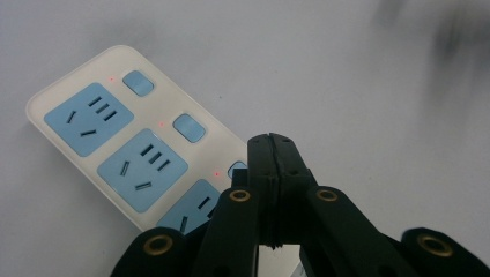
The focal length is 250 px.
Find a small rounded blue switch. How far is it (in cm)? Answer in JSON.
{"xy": [138, 83], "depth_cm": 14.9}
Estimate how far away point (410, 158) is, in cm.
19.2
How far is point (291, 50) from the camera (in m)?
0.22
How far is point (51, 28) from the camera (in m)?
0.19
